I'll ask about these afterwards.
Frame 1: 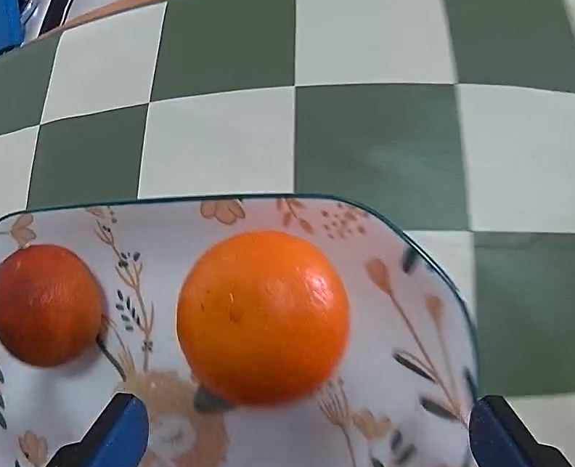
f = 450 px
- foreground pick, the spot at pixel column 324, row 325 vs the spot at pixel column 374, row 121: spot at pixel column 324, row 325
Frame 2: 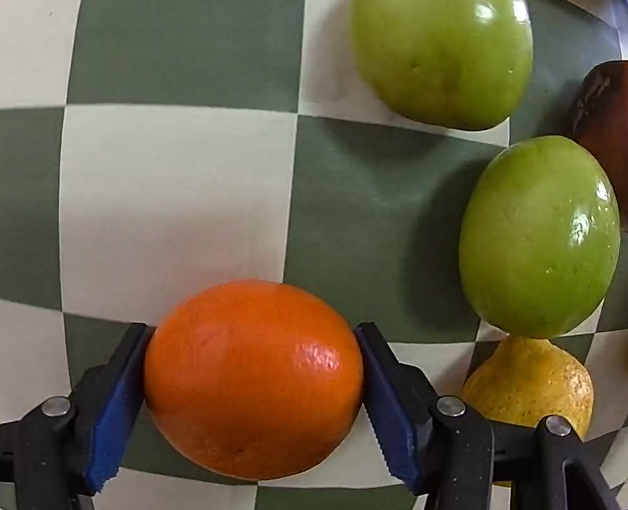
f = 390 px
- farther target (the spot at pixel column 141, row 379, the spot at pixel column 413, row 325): spot at pixel column 413, row 325
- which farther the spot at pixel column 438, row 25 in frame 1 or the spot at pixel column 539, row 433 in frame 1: spot at pixel column 438, row 25 in frame 1
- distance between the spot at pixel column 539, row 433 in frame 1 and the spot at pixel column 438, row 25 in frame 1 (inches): 8.3
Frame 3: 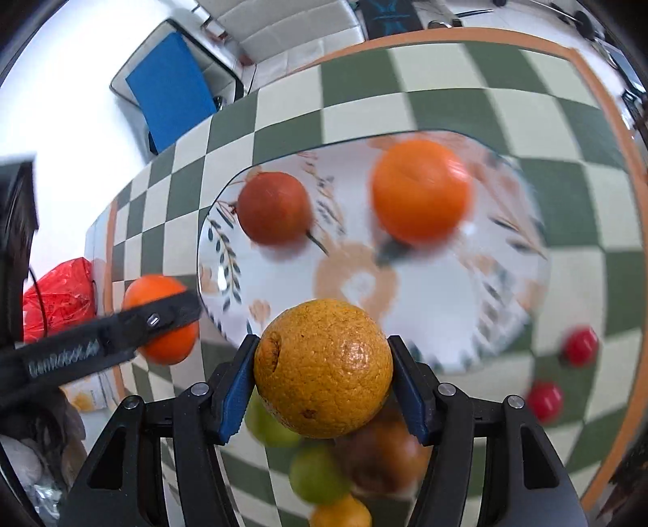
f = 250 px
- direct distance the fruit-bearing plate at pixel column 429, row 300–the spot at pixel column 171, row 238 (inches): 12.1
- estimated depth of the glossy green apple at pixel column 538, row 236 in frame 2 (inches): 3.7
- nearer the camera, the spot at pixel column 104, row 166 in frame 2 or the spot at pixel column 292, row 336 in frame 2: spot at pixel column 292, row 336 in frame 2
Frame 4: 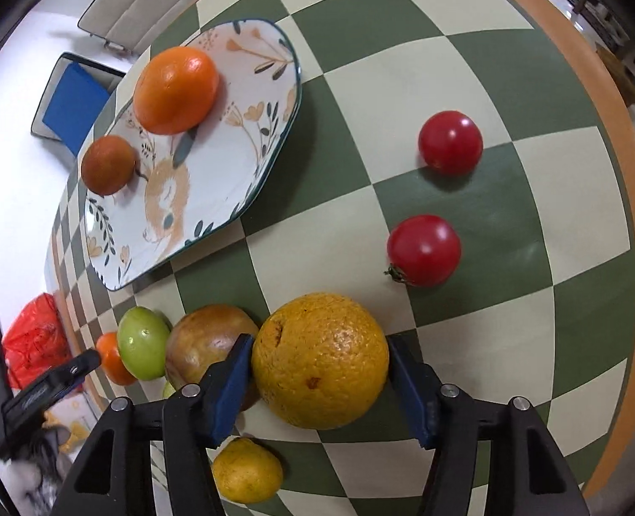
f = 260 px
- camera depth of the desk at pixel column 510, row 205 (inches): 3.9
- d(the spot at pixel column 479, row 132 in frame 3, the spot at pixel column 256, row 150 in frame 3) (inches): 8.4
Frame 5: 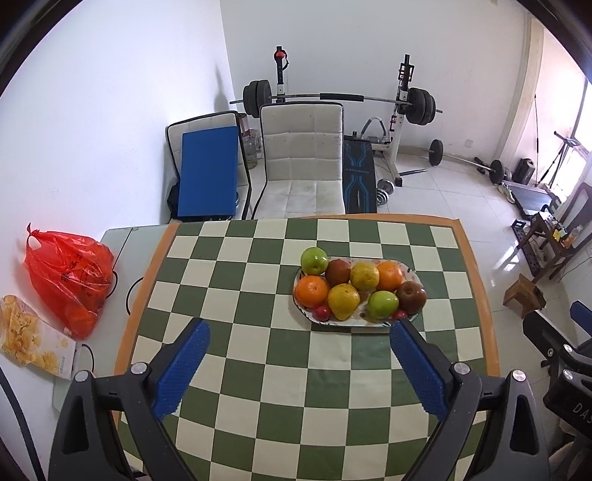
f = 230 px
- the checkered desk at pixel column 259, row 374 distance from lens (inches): 15.0
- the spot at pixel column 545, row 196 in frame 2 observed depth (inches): 3.6
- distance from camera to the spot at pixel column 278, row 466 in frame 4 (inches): 5.9
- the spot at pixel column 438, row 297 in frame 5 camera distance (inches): 17.7
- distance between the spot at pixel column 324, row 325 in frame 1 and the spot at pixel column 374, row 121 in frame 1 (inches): 4.3
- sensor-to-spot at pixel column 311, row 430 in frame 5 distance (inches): 12.1
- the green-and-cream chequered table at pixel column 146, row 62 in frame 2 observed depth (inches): 4.4
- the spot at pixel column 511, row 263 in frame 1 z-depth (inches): 7.2
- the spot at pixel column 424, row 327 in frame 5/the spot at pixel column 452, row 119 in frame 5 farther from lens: spot at pixel column 452, row 119 in frame 5
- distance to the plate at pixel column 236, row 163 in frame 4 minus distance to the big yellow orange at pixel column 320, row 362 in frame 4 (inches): 2.4
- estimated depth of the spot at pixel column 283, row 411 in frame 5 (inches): 13.1
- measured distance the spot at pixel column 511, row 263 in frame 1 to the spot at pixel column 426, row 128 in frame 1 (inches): 2.9
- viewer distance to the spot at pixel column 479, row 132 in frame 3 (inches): 5.8
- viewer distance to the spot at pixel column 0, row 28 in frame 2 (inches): 3.8
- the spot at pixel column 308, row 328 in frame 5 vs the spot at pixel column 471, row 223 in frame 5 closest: spot at pixel column 308, row 328 in frame 5
